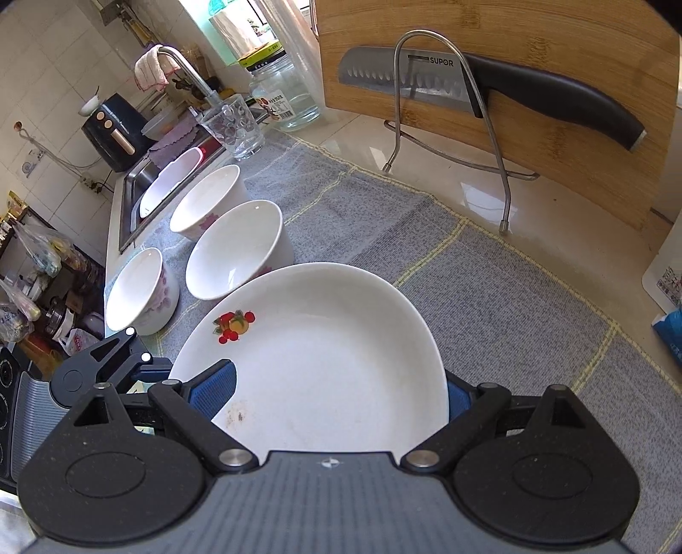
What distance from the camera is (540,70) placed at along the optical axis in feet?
0.386

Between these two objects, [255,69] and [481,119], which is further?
[255,69]

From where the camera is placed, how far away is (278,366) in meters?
0.171

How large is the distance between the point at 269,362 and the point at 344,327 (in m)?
0.050

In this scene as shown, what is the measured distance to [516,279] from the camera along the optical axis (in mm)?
198

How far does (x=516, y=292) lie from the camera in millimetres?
194

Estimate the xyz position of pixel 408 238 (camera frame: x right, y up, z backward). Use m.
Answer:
(0.066, 0.045, -0.259)

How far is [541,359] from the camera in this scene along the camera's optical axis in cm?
16.4

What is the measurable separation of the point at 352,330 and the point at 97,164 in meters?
2.066

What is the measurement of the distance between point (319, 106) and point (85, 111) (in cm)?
110.7

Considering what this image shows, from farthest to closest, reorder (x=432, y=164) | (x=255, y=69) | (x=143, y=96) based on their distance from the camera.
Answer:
(x=143, y=96) → (x=255, y=69) → (x=432, y=164)

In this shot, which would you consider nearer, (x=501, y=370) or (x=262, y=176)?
(x=501, y=370)

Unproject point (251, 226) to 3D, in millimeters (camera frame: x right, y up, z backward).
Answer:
(-79, 65, -307)

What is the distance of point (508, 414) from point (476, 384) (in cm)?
10.8

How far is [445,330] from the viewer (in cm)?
20.5

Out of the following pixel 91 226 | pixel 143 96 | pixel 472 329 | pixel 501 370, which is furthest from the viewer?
pixel 91 226

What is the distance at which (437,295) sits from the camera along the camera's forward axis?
22.0 cm

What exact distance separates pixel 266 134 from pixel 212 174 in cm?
17.4

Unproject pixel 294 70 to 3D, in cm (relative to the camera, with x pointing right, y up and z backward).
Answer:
(-5.4, 33.4, -39.2)

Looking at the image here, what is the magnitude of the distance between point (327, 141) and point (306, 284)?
0.312 meters

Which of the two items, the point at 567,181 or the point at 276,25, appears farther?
the point at 276,25

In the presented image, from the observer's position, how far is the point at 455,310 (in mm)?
209

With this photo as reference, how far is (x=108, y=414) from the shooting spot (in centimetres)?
6.5
